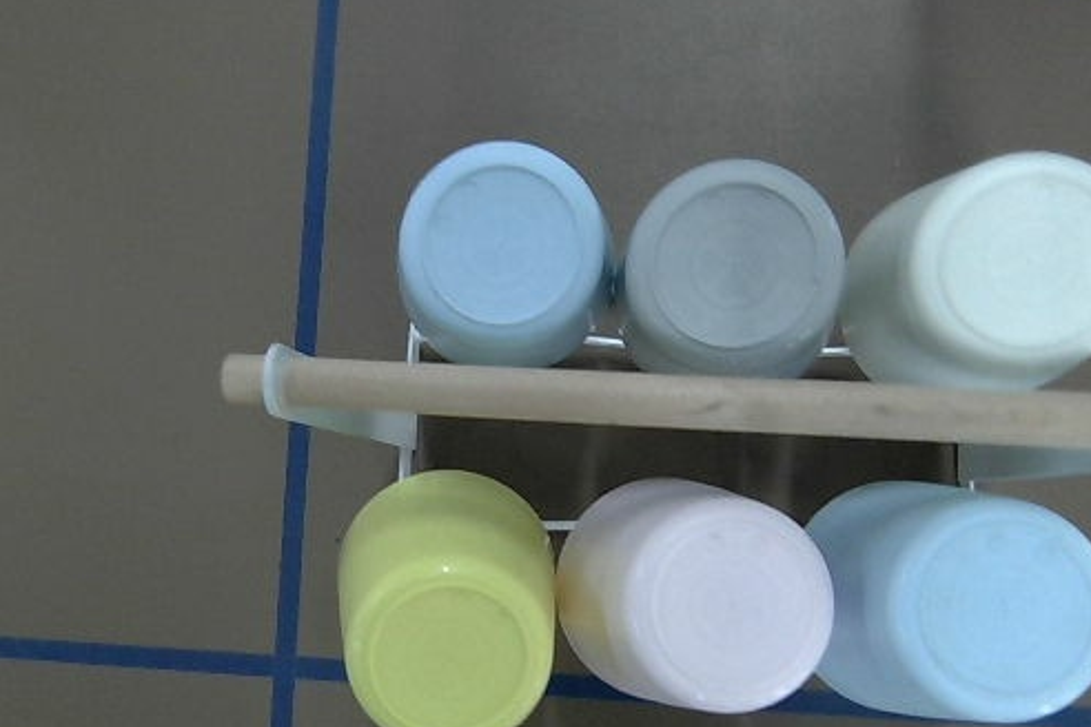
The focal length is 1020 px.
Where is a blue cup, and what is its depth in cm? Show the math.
Location: (506, 244)
Endpoints: (400, 253), (610, 253)
Apparent span = 610 - 400 = 210 px
Actual span ≈ 5.9 cm
Distance from the camera = focal length * actual span / apparent span = 1020 * 5.9 / 210 = 28.7 cm
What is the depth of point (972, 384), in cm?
27.6
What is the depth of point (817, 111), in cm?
42.9
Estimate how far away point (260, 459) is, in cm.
45.8
